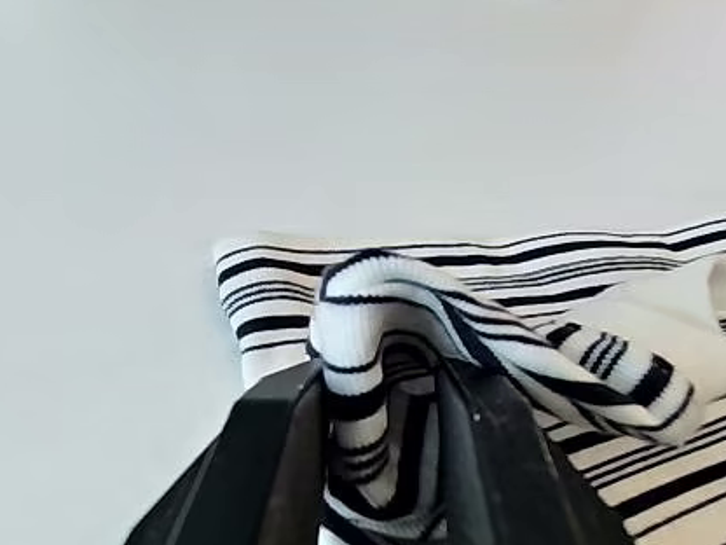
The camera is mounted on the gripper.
Q1. how far away is the spot at (358, 503) from the camera in this shot
I need it in centimetres. Reply in plain English.
A1. The spot at (358, 503) sits about 8.6 centimetres away.

Q2. How far is the spot at (187, 308) from me, looking through this camera? I need it in centimetres. Reply in plain English.
A2. Looks like 13.4 centimetres.

Q3. The spot at (365, 194) or the spot at (154, 327): which one is farther away from the camera? Reply in plain English.
A3. The more distant is the spot at (365, 194).

Q4. How far away from the viewer does the spot at (391, 509) sit? I need it in centimetres. Reply in plain English.
A4. It's about 8.7 centimetres away.

Q5. How far does the spot at (154, 327) sit from the spot at (299, 266)? I need it in centimetres. Reply in plain English.
A5. Straight line: 3.9 centimetres.

Q6. Please tell me the depth of the spot at (459, 428) as seen from the camera. I need it in centimetres. Reply in plain English.
A6. Looks like 7.0 centimetres.

